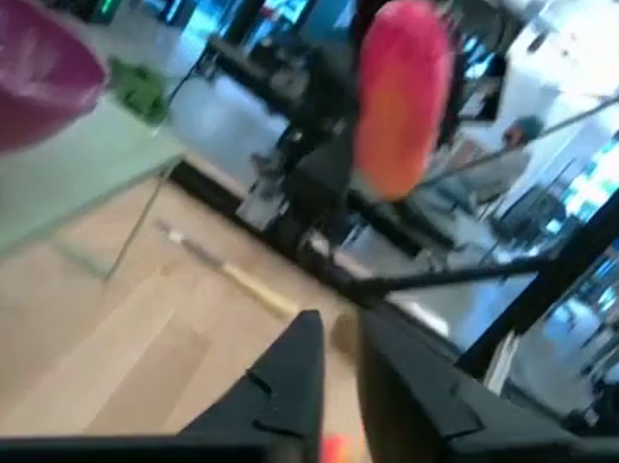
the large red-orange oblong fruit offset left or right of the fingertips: Right by 55 millimetres.
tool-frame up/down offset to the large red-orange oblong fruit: Up by 51 millimetres.
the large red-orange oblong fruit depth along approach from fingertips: 207 millimetres.
